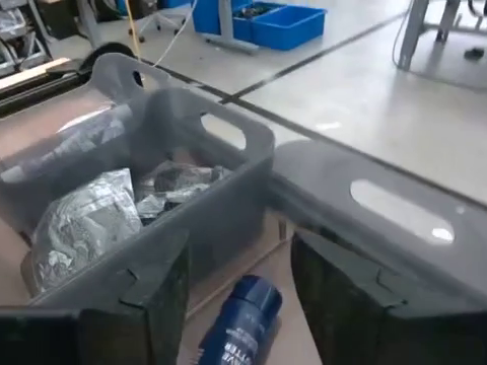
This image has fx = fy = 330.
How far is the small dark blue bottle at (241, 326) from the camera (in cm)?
18.3
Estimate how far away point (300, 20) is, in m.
2.726
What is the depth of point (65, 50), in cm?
315.6
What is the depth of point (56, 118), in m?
0.356
